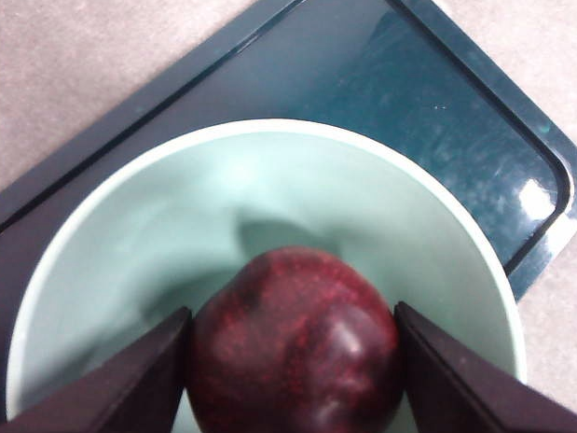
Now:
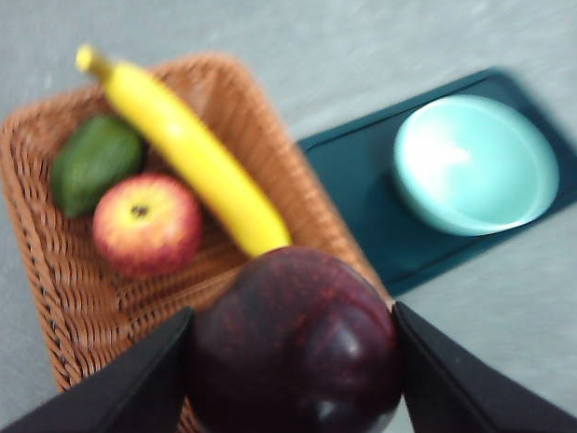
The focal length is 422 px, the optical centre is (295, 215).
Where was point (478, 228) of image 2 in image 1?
out of view
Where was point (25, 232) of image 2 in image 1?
out of view
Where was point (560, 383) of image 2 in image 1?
out of view
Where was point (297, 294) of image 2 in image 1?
moved
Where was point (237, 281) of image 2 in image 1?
on the gripper
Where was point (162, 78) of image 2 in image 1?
out of view
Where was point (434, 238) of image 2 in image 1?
out of view
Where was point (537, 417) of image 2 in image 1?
on the gripper
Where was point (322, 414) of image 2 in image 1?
moved
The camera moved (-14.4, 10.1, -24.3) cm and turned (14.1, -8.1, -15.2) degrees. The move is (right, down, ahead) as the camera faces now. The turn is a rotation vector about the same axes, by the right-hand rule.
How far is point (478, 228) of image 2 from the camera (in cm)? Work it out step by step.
In image 1: out of view, so can't triangulate
Estimated depth ≈ 31.6 cm
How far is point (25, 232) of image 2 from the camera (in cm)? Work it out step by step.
In image 1: out of view, so can't triangulate
Estimated depth ≈ 27.6 cm
